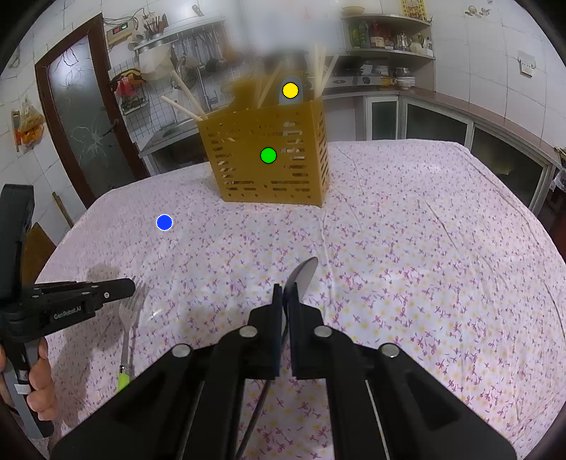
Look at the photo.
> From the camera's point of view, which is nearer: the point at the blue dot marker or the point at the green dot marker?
point at the green dot marker
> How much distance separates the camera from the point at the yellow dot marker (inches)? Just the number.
9.6
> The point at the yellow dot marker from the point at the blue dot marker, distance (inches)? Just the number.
10.6
